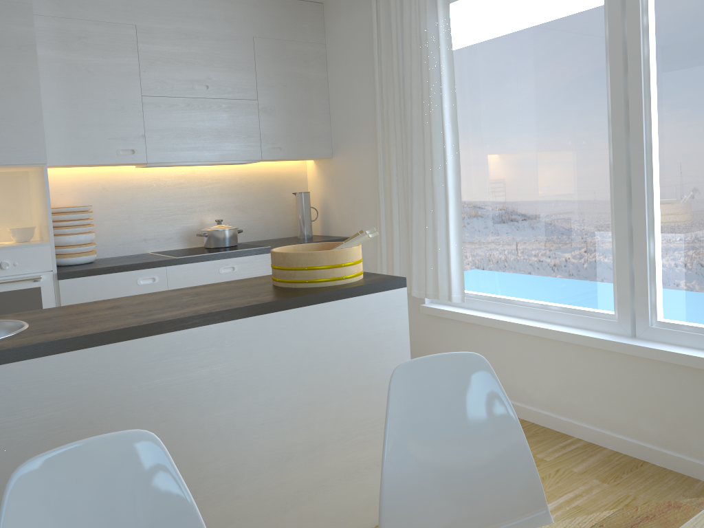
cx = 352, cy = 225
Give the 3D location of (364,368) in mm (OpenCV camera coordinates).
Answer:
(49, 549, 2331)

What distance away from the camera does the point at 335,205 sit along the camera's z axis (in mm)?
4648

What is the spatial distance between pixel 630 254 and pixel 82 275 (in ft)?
9.42

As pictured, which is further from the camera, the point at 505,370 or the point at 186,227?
the point at 186,227

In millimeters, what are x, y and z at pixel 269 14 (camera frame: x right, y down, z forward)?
(-584, -1487, 4290)

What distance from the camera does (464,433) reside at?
1.49 meters

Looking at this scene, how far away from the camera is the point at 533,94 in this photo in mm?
3210

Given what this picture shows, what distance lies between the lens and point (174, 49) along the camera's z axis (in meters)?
3.90

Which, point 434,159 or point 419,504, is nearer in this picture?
point 419,504

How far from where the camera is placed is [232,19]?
4133mm

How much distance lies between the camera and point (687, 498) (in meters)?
2.44

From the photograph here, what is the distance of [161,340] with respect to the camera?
1.87m

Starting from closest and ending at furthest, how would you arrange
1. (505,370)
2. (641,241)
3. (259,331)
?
(259,331) → (641,241) → (505,370)

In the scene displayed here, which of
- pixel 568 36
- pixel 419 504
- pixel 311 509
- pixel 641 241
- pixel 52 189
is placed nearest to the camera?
pixel 419 504

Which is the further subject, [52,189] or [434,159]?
[52,189]

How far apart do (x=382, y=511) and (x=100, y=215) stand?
3.25 meters

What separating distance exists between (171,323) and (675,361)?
2.07 metres

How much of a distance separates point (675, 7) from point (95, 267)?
3210 millimetres

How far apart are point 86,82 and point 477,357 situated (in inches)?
120

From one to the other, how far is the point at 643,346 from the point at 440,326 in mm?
1347

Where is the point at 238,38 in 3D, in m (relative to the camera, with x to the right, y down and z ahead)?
(-0.78, -1.28, 4.16)

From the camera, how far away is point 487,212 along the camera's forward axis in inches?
139

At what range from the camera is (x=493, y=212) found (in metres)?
3.50
